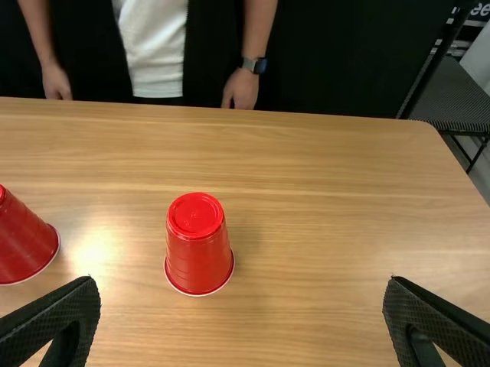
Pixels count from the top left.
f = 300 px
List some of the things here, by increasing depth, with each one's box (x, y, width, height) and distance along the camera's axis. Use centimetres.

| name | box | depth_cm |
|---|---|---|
| red plastic cup | [164, 193, 70, 103] | 33.5 |
| red plastic cup | [0, 185, 60, 100] | 36.5 |
| black mesh chair | [407, 56, 83, 117] | 167.7 |

